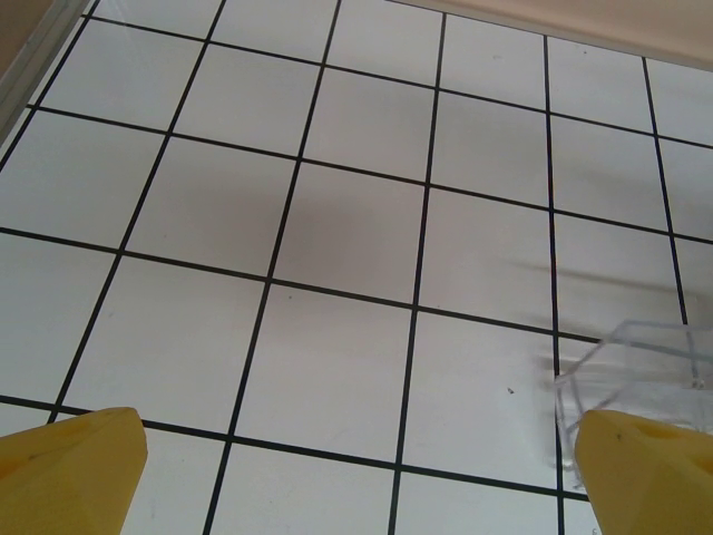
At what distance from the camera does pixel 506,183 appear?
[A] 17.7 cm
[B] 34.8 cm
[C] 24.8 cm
[B] 34.8 cm

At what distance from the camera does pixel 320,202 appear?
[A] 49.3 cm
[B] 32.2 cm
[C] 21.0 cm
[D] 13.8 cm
[B] 32.2 cm

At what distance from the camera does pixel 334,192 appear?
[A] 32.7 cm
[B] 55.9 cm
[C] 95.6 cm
[A] 32.7 cm

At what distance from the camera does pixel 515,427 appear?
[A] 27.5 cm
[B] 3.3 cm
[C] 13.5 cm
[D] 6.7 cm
[A] 27.5 cm

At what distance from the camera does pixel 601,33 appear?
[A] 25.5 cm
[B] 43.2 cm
[B] 43.2 cm

